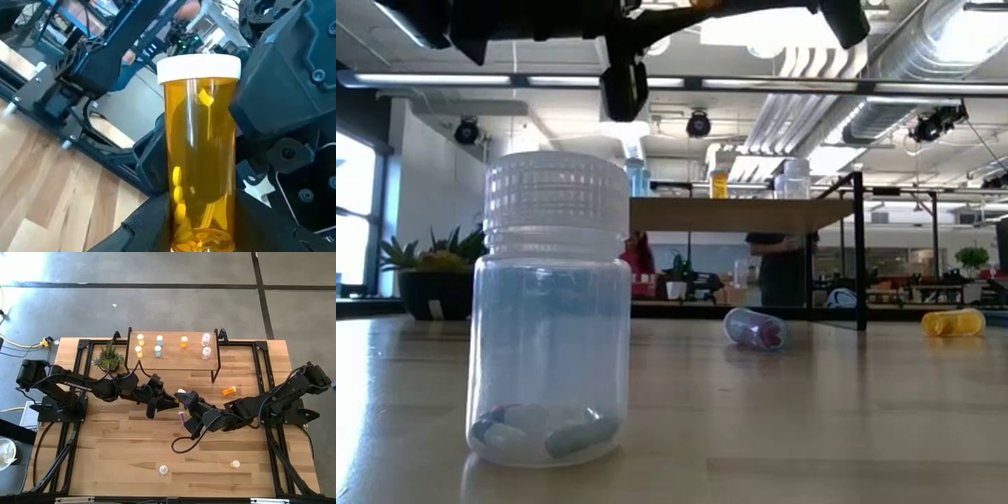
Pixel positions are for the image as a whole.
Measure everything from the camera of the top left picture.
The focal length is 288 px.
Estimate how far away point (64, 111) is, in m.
0.521
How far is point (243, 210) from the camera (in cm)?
8.7
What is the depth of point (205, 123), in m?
0.090
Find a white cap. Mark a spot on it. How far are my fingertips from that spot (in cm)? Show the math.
Where the fingertips would meet: at (205, 203), depth ≈ 11.0 cm
White cap: at (199, 68), depth ≈ 8.7 cm
Forward = object depth − fingertip depth = 8.7 − 11.0 = -2.3 cm
Right of the fingertips ≈ -0.4 cm
Down from the fingertips ≈ -4.5 cm
Straight-line distance = √(forward² + right² + down²) = √((-2.3)² + (-0.4)² + (-4.5)²) = 5.1 cm
